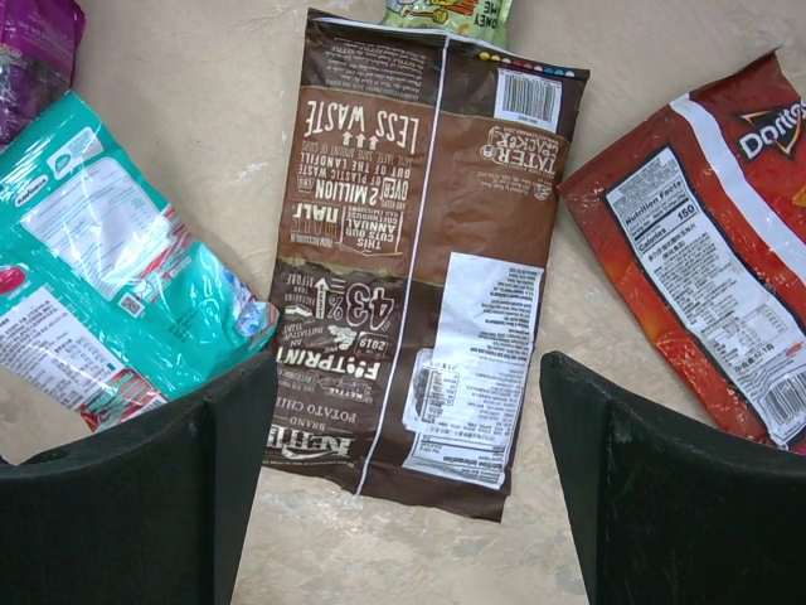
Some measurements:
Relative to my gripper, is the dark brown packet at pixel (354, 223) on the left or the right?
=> Left.
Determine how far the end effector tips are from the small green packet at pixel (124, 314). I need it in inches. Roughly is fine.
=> 8 in.
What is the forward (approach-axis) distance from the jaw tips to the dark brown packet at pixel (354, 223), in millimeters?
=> 139 mm.
